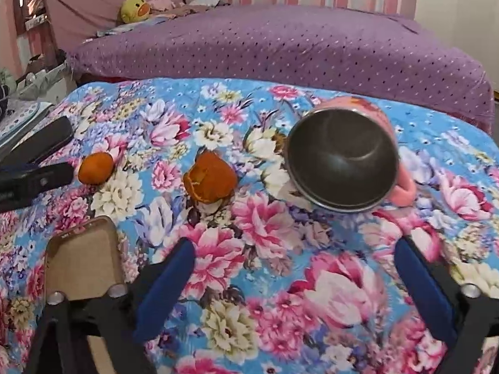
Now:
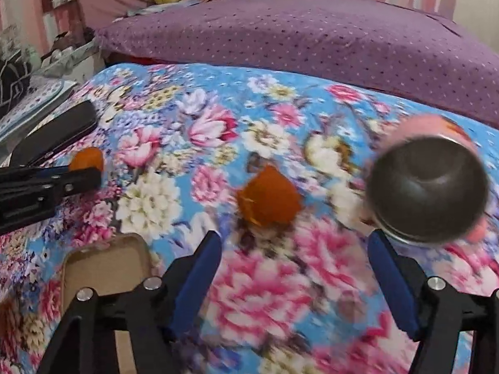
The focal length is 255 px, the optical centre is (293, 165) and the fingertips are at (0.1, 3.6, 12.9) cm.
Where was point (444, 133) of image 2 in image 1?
[346, 106]
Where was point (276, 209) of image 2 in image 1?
[214, 186]
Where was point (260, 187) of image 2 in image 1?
[201, 169]
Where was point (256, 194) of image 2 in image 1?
[199, 176]
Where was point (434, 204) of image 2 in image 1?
[351, 172]
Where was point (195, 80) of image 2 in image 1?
[156, 92]
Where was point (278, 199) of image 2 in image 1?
[215, 178]
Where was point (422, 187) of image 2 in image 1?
[339, 158]
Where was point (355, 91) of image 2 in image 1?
[294, 90]
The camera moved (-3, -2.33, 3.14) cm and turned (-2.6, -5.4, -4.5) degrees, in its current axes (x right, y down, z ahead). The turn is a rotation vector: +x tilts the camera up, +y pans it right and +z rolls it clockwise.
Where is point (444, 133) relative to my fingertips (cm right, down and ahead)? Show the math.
In image 1: (346, 106)
Lens distortion: too large to triangulate
Depth by eye ≈ 11.6 cm
Right of the camera ≈ 7.9 cm
Down from the camera ≈ -1.7 cm
From the fingertips = (right, down, depth) - fingertips = (7.9, -1.7, 11.6) - (0.1, 3.6, 12.9) = (7.8, -5.3, -1.3) cm
Would closing now pinch that exact spot? no
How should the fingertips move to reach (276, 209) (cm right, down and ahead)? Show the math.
In image 1: (214, 186)
Lens distortion: small
Corrected for the turn = (214, 186) rotated by (2.6, 5.4, 4.5) degrees = (239, 169)
Parallax in y = 169 - 209 = -40 px
Pixels from centre = 169 - 165 = 4 px
Depth = (focal length * move down - pixels from centre * move ahead) / parallax = (255 * (-2.33) - 4 * 3.14) / (-40) = (-594.15 - 12.56) / (-40) = -606.71 / (-40) = 15.2 cm
Right of the camera = (x - centre x) * depth / focal length = (276 - 293) * 15.2 / 255 = -1.0 cm
Down from the camera = (y - centre y) * depth / focal length = (209 - 165) * 15.2 / 255 = 2.6 cm
From the fingertips = (right, down, depth) - fingertips = (-1.0, 2.6, 15.2) - (0.1, 3.6, 12.9) = (-1.1, -1.0, 2.3) cm
Would closing now pinch that exact spot? no
